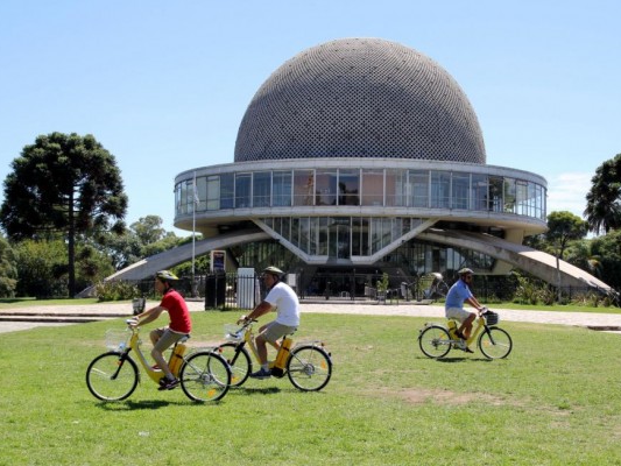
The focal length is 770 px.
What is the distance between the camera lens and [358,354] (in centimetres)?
1156

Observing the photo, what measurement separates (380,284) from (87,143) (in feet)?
64.4

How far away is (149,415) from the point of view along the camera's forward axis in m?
6.68

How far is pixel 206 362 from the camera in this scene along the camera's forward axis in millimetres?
7393

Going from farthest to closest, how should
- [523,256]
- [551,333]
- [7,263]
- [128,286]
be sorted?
1. [7,263]
2. [523,256]
3. [128,286]
4. [551,333]

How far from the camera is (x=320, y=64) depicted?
144ft

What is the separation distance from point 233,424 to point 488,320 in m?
5.87

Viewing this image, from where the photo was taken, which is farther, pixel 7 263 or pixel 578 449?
pixel 7 263

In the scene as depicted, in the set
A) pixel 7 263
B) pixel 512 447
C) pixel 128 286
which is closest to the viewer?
pixel 512 447

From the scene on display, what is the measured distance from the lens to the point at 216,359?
7427 millimetres

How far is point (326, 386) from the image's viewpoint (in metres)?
8.58

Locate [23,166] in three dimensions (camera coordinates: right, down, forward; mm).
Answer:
(-14135, -3306, 37937)

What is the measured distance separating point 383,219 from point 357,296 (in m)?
7.58

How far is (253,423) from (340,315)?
510 inches

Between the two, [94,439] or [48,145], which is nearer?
[94,439]

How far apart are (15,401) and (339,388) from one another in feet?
10.9

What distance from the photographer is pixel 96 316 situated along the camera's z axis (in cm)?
2029

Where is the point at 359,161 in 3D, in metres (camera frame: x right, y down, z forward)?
(2.40, -3.51, 37.44)

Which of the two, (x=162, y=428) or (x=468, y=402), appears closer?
(x=162, y=428)

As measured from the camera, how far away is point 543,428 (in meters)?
6.37

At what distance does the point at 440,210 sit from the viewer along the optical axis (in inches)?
1500

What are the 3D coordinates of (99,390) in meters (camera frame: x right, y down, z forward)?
(-2.04, 1.53, 7.44)

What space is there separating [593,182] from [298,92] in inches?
674
